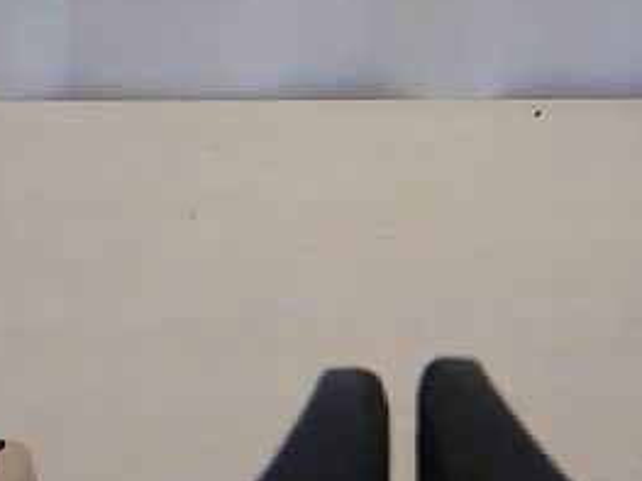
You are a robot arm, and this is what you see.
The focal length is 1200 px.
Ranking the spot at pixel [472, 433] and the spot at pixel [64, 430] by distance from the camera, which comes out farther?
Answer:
The spot at pixel [64, 430] is farther.
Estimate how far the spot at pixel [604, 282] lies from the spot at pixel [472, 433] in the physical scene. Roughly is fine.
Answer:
Just about 461 mm.
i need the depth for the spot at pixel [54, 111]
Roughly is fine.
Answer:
712 mm from the camera.
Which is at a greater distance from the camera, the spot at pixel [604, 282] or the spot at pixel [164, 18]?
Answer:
That's the spot at pixel [164, 18].
